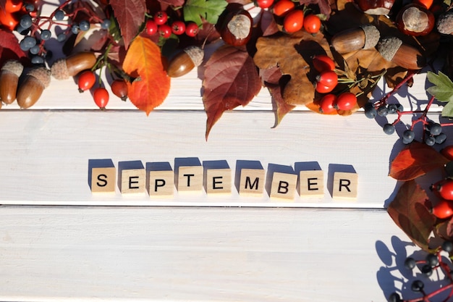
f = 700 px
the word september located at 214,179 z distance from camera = 48.0 centimeters
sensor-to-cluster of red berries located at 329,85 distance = 46.6 centimeters
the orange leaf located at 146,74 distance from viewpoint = 48.5 centimeters
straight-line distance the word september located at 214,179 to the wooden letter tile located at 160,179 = 3.8 centimeters
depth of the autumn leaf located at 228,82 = 47.8 centimeters
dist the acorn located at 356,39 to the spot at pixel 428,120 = 7.6 centimeters
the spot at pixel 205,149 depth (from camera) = 48.7 centimeters
